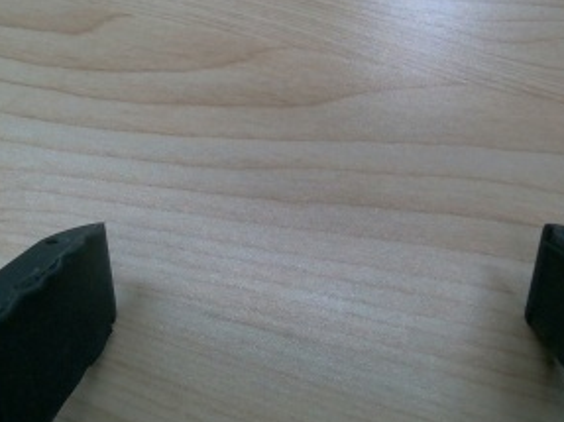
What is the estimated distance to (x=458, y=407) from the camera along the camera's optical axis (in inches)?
3.49

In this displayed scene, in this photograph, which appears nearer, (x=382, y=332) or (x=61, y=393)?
(x=61, y=393)

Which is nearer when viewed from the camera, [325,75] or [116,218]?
[116,218]

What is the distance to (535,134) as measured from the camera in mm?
120

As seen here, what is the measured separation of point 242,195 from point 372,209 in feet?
0.110

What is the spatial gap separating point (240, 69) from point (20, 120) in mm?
66

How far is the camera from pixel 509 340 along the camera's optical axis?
0.311 ft

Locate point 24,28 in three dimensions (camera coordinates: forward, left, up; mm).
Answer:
(140, 84, 60)

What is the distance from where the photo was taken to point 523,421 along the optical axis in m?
0.087

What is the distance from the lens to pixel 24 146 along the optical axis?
119 millimetres

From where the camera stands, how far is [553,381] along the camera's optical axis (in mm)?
91

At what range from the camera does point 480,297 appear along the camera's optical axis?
0.099m

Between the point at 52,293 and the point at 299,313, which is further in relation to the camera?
the point at 299,313

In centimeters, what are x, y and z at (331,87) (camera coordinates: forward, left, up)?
(12.8, -1.5, 3.7)

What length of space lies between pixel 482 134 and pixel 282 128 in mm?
57

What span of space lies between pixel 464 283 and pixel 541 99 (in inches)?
2.59

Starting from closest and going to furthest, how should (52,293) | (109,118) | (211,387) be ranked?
1. (52,293)
2. (211,387)
3. (109,118)

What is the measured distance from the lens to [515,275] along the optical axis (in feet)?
0.333

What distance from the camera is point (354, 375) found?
9.1cm

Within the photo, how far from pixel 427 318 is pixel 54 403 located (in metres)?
0.076

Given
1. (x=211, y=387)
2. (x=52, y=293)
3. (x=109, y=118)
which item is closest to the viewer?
(x=52, y=293)

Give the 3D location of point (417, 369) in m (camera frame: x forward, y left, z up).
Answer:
(0.092, -0.029, -0.034)

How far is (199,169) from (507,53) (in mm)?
103
